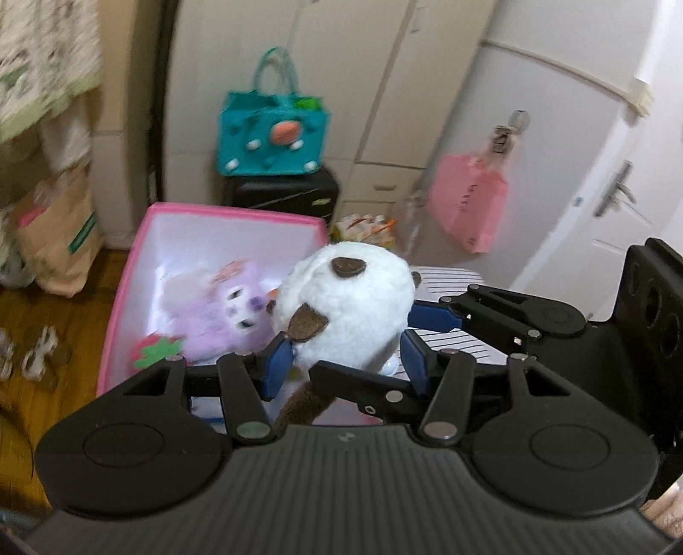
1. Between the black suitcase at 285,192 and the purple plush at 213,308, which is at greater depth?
The black suitcase
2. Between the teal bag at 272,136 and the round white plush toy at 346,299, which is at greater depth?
The teal bag
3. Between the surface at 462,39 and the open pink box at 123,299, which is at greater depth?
The surface at 462,39
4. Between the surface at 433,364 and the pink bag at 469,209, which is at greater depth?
The pink bag at 469,209
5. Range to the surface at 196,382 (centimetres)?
8.8 cm
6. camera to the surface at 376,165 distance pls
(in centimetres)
122.5 cm
